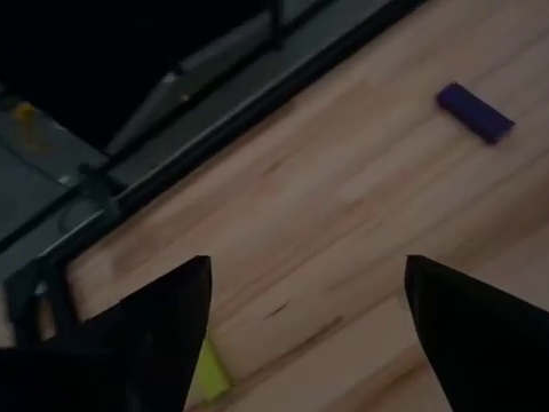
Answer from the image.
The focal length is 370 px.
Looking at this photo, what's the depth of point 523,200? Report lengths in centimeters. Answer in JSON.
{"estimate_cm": 32.3}
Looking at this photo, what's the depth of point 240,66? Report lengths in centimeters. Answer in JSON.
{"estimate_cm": 167.3}
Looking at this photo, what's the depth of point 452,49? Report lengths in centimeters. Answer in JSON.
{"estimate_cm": 40.4}
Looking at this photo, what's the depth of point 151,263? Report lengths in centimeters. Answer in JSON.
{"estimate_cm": 42.0}
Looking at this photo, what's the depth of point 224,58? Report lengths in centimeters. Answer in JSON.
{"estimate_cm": 172.4}
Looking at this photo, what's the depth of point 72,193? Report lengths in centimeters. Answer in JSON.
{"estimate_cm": 170.8}
